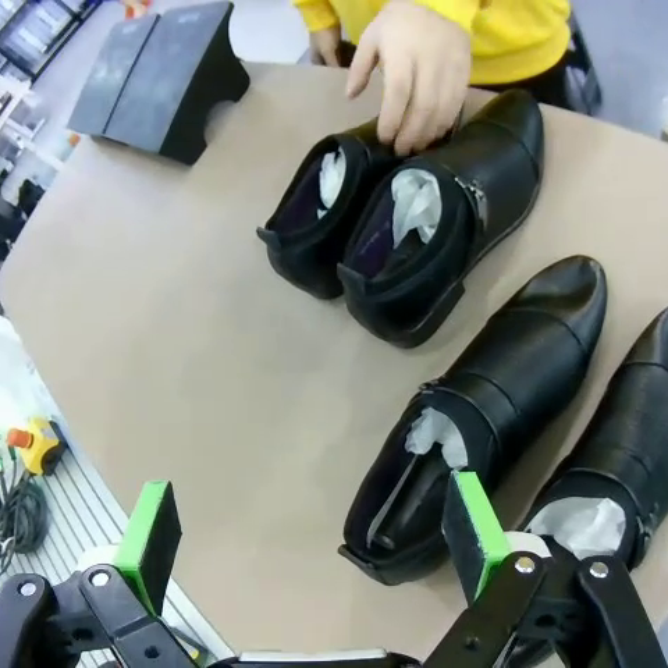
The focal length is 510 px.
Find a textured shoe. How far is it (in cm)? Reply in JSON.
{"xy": [308, 233], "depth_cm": 40.9}
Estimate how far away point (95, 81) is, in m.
0.846
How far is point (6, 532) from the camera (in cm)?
81.9
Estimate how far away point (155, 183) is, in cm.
71.6
